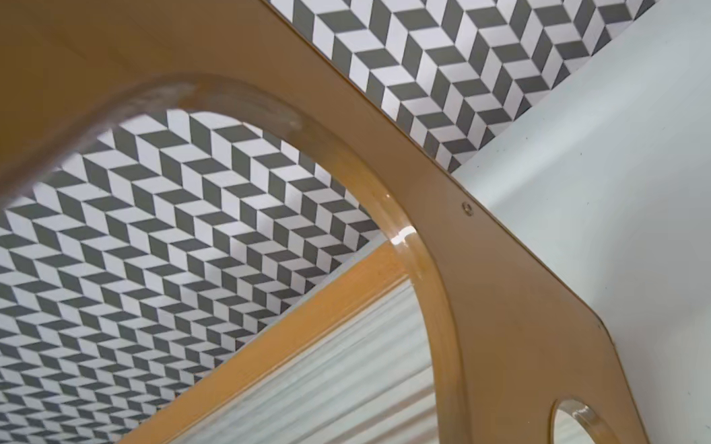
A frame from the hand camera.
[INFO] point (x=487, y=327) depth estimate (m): 0.145
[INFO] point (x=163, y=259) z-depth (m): 0.605
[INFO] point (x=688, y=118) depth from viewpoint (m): 0.284
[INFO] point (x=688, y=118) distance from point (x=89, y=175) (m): 0.547
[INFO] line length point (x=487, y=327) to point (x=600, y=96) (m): 0.303
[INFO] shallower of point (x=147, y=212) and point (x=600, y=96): point (x=600, y=96)
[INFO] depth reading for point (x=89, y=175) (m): 0.530
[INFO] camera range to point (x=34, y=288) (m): 0.632
